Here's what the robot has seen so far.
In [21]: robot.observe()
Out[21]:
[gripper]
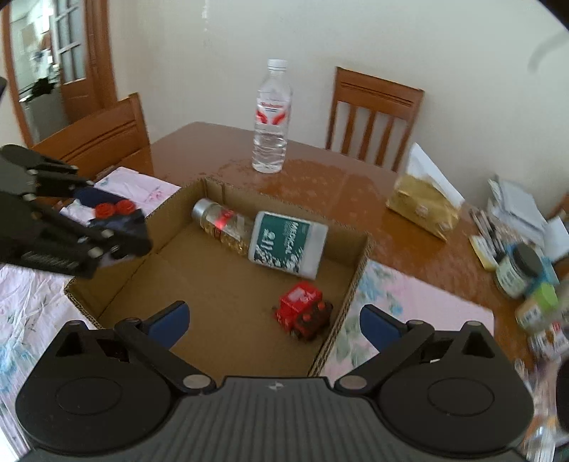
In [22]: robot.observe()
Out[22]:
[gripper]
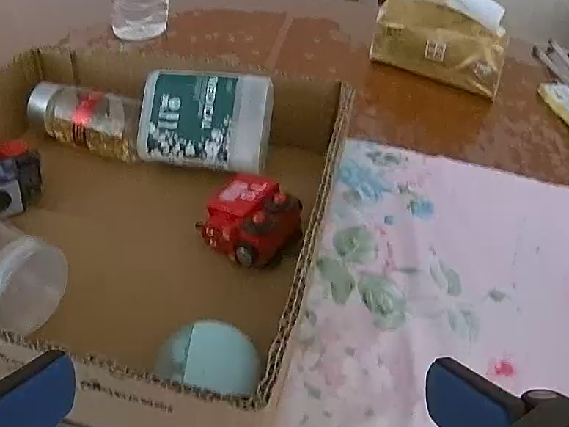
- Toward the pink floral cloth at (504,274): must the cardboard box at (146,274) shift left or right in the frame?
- right
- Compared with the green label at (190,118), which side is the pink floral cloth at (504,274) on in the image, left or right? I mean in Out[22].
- right
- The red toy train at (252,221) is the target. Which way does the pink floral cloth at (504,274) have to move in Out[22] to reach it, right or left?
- left
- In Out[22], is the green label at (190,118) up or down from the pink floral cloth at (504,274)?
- up
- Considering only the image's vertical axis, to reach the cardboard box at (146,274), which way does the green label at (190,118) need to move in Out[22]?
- down
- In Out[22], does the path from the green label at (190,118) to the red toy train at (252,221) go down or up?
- down
